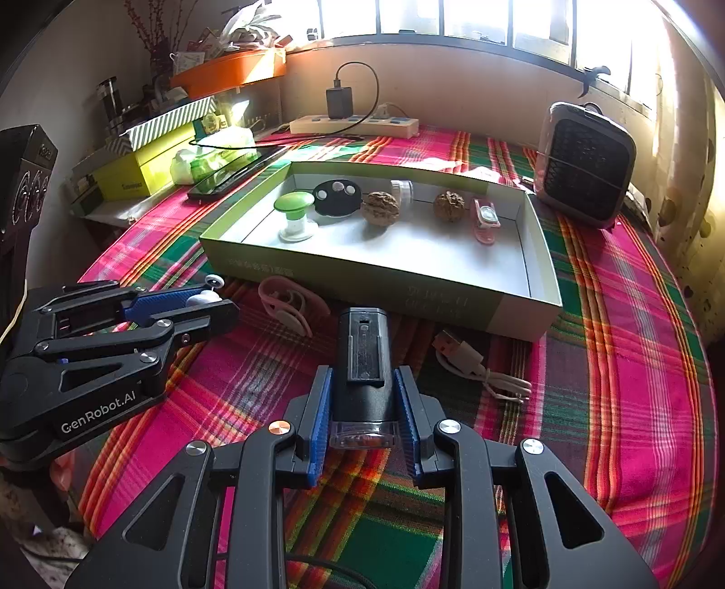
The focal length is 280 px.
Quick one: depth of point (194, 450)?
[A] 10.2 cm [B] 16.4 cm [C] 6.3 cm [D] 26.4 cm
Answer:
C
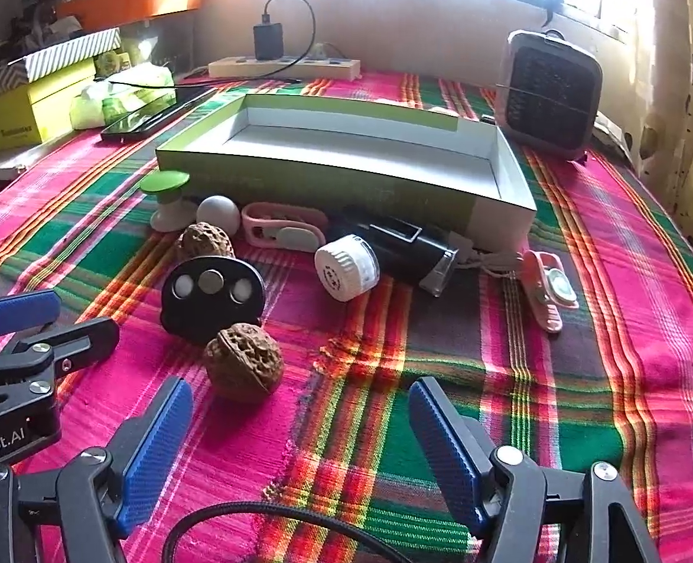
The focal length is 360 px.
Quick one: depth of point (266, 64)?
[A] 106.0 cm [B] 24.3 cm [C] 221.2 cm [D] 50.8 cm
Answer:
D
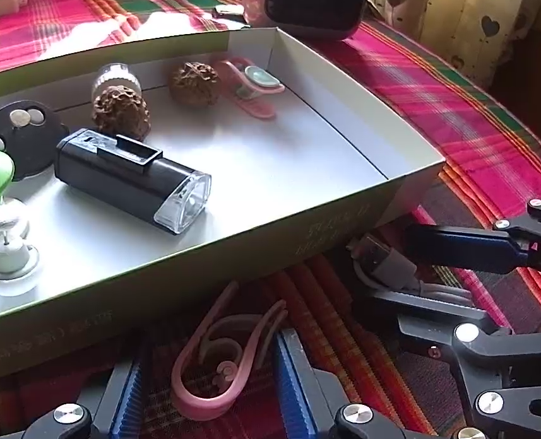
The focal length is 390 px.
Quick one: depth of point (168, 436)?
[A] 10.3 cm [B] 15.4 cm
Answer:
A
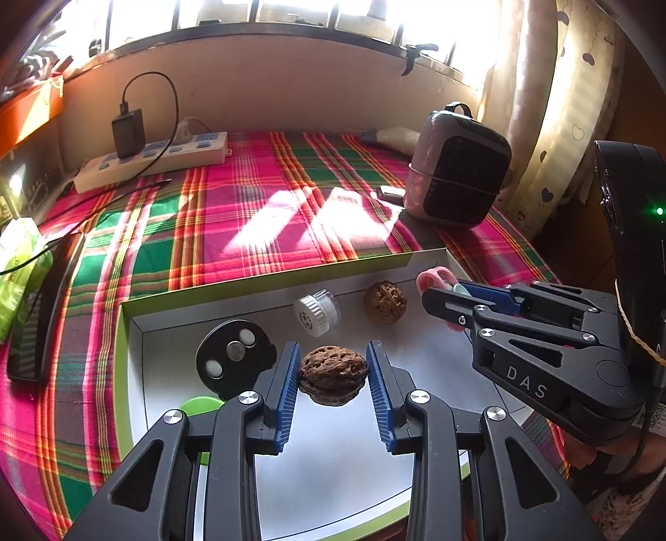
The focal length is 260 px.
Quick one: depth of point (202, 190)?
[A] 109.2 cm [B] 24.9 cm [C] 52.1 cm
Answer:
B
